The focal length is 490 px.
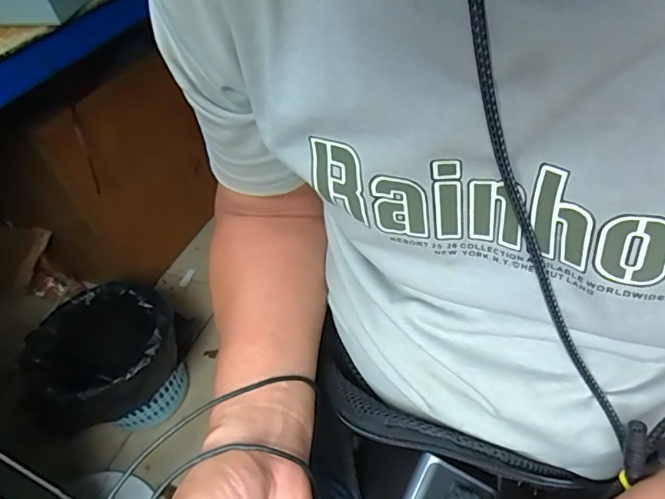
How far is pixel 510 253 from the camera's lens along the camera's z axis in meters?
0.232

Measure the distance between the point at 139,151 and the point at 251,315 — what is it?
0.923 m

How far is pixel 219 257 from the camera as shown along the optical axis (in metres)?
0.399

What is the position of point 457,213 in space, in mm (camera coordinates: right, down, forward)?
(60, -17, 229)

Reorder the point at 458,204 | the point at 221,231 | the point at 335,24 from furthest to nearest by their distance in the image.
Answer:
the point at 221,231 > the point at 458,204 > the point at 335,24

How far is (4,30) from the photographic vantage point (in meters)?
0.769

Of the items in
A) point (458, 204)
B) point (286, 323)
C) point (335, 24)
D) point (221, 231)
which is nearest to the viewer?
point (335, 24)

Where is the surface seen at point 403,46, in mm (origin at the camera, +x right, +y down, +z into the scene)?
(28, -78, 186)

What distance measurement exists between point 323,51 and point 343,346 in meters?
0.235

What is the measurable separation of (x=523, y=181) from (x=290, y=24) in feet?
0.407

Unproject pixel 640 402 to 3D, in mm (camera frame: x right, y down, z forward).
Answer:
(169, 85, 252)

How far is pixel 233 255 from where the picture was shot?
0.390m

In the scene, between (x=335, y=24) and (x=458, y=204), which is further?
(x=458, y=204)

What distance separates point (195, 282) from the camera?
1.352m

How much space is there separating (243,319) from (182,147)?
100.9 centimetres

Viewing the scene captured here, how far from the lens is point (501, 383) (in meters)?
0.258

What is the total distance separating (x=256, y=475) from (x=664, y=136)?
0.245 metres

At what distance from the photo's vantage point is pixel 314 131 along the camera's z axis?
24.0 centimetres

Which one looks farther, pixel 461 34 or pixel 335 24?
pixel 335 24

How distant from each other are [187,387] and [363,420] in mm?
866

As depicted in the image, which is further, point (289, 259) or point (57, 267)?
point (57, 267)

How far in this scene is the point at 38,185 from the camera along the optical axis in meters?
1.147

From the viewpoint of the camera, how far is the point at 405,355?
0.981 ft
